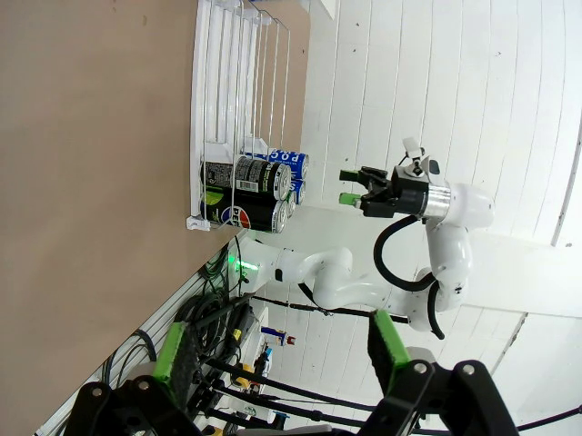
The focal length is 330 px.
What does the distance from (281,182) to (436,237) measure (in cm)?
37.3

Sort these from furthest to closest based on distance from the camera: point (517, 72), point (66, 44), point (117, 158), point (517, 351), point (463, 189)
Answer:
point (517, 351) → point (517, 72) → point (463, 189) → point (117, 158) → point (66, 44)

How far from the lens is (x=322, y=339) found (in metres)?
2.586

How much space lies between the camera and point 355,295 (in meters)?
0.997

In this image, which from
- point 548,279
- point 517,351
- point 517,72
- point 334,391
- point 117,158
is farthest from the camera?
point 334,391

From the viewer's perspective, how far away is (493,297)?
2.065 m

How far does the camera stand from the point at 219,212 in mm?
513

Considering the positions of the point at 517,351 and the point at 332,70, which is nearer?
the point at 332,70

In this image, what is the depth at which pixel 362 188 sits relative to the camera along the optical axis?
2061 mm

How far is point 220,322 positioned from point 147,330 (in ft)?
1.275

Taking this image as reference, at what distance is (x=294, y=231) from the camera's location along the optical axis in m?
2.234

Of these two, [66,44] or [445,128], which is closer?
[66,44]

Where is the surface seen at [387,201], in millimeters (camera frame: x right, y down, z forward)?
(184, -37, 592)

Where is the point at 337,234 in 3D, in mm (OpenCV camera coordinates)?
(326, 89, 2167)

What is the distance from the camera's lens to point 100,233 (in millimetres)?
330

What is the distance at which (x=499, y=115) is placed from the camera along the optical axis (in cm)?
172.0

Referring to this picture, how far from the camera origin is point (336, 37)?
1805 mm

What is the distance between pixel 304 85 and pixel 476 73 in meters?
1.372

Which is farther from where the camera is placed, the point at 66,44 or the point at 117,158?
the point at 117,158

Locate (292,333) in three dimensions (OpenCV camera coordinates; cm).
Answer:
(3.0, 93.8, 263.5)

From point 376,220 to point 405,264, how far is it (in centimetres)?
37.3

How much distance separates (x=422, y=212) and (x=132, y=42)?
556 millimetres

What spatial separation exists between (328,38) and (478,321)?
2304 mm
